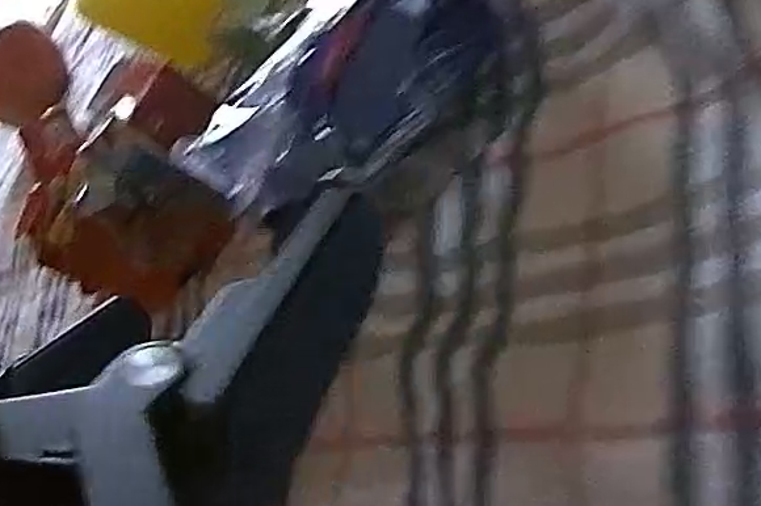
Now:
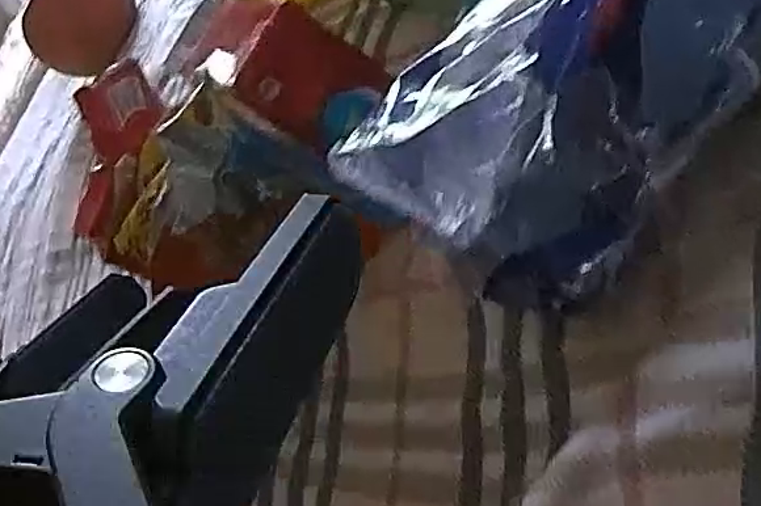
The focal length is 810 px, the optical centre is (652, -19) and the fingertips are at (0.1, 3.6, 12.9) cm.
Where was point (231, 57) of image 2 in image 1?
[132, 100]
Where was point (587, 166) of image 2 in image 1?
[318, 160]
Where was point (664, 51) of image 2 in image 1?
[366, 92]
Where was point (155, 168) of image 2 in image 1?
[78, 182]
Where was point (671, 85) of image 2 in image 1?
[371, 113]
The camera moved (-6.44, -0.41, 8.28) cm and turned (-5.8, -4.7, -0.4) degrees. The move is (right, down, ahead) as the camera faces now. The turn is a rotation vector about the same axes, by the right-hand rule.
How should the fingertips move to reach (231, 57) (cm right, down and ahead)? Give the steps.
In image 1: (132, 100)
Lens distortion: too large to triangulate
Depth ~ 20.9 cm
Right of the camera ~ -12.1 cm
Down from the camera ~ 2.2 cm
From the fingertips = (right, down, depth) - fingertips = (-12.1, 2.2, 20.9) - (0.1, 3.6, 12.9) = (-12.2, -1.4, 8.0) cm
Would closing now pinch that exact spot? no
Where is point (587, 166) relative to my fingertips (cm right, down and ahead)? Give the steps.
In image 1: (318, 160)
Lens distortion: too large to triangulate
Depth ~ 13.6 cm
Right of the camera = (x - centre x) * depth / focal length = (587 - 652) * 13.6 / 810 = -1.1 cm
Down from the camera = (y - centre y) * depth / focal length = (166 - (-19)) * 13.6 / 810 = 3.1 cm
From the fingertips = (right, down, depth) - fingertips = (-1.1, 3.1, 13.6) - (0.1, 3.6, 12.9) = (-1.2, -0.5, 0.7) cm
Would closing now pinch that exact spot? maybe
